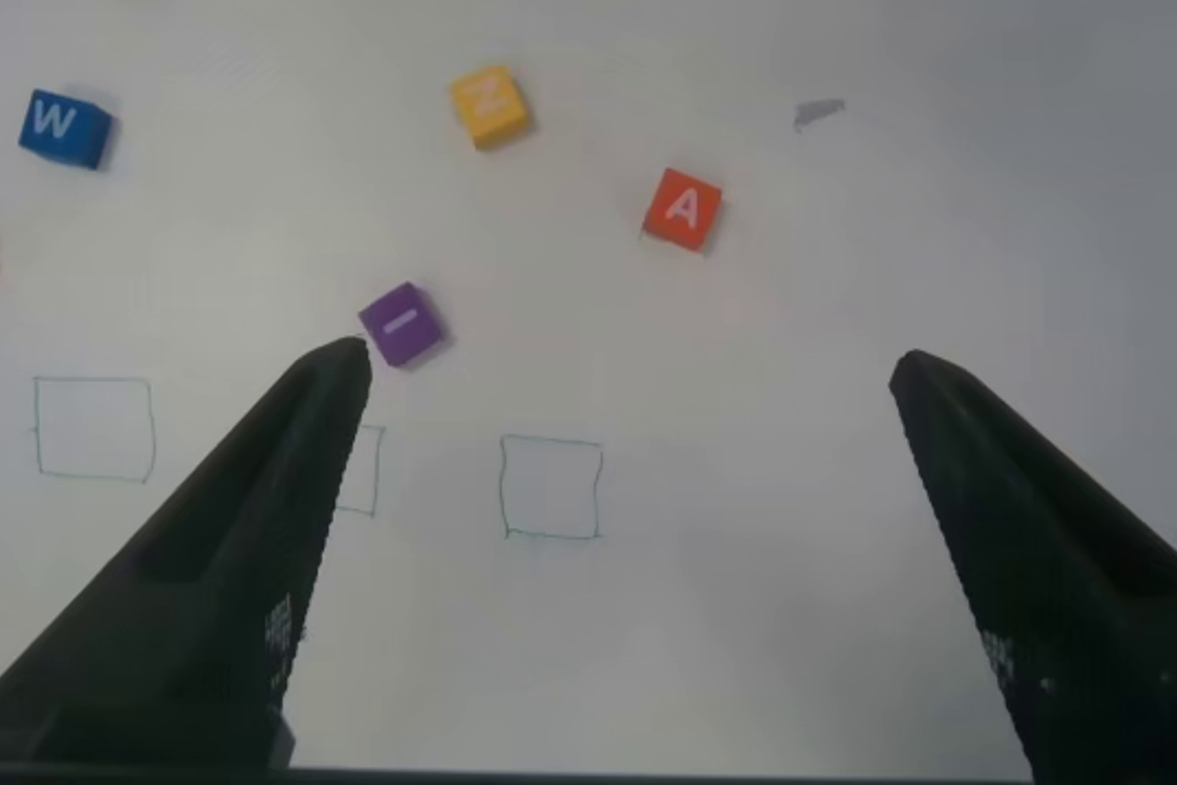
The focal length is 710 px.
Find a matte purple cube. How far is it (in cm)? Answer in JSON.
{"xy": [402, 325], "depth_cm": 33.9}
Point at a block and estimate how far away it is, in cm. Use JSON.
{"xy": [66, 126], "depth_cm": 33.9}
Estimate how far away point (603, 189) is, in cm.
35.9
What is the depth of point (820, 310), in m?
0.359
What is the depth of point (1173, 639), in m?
0.071
